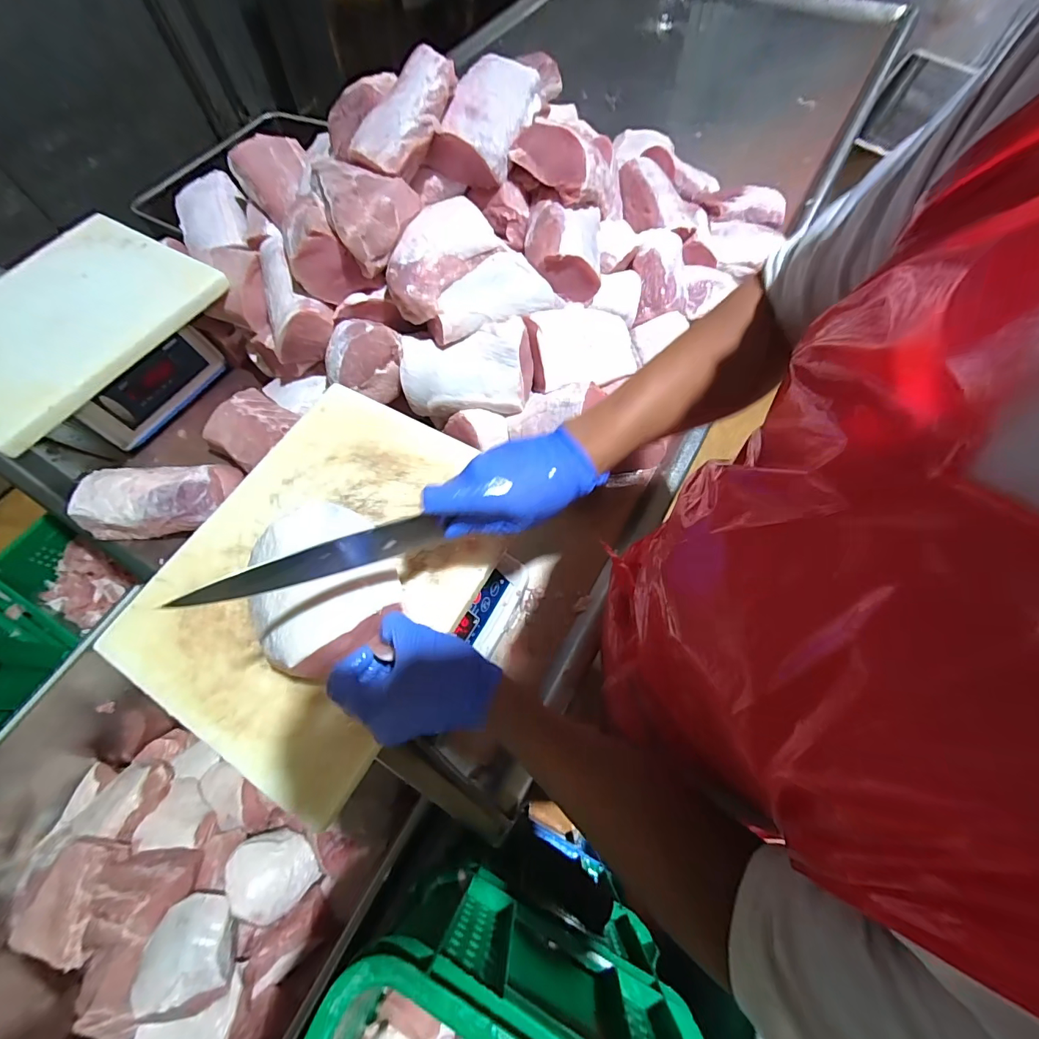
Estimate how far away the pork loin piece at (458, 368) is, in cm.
63.7
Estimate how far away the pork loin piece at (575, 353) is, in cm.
66.0
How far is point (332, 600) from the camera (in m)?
0.373
